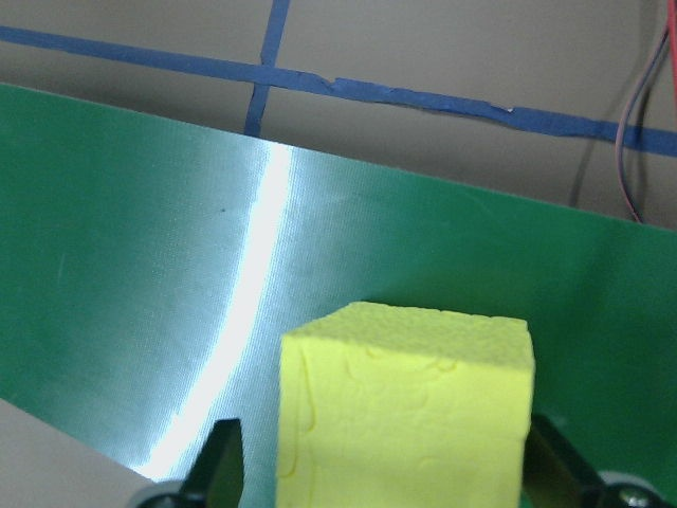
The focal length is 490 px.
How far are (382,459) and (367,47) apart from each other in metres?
0.20

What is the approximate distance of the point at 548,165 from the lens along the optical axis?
8.52 inches

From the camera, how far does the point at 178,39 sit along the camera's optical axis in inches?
11.19

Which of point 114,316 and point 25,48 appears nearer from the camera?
point 114,316

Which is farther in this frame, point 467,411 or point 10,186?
point 10,186

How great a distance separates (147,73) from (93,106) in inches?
3.55

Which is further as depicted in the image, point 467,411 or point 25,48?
point 25,48

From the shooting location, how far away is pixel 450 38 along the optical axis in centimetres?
23.0

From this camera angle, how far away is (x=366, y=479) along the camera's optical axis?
0.13 metres

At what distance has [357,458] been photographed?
128 millimetres

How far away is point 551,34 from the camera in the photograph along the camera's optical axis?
21.5 centimetres

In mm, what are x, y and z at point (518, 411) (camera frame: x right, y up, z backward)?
(42, -38, -117)

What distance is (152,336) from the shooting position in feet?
0.68

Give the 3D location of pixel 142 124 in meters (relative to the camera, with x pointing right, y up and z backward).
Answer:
(-0.084, 0.054, -0.205)

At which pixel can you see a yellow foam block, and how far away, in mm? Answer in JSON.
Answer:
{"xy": [402, 414], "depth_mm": 123}

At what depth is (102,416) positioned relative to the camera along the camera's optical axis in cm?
21.5

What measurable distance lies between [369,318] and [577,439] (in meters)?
0.07

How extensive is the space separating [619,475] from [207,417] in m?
0.15
